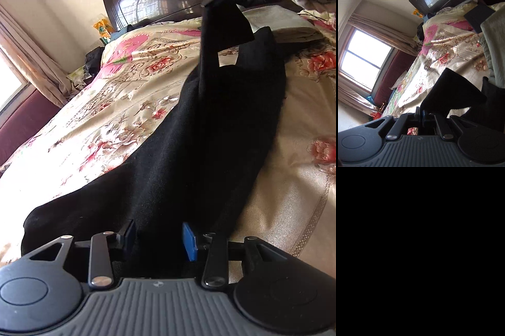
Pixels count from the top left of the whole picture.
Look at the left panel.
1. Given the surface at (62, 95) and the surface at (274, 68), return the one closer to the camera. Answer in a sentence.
Checking the surface at (62, 95) against the surface at (274, 68), the one with less depth is the surface at (274, 68).
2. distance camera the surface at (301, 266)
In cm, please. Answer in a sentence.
Looking through the camera, the surface at (301, 266) is about 5.7 centimeters away.
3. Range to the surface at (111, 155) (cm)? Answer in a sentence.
The camera's distance to the surface at (111, 155) comes out to 35.5 centimeters.
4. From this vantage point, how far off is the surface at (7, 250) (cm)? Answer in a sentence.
From the lens, the surface at (7, 250) is about 29.9 centimeters away.
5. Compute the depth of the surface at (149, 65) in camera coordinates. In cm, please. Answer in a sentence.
In this image, the depth of the surface at (149, 65) is roughly 69.6 centimeters.
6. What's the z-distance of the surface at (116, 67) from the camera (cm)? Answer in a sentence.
The surface at (116, 67) has a depth from the camera of 84.5 centimeters.
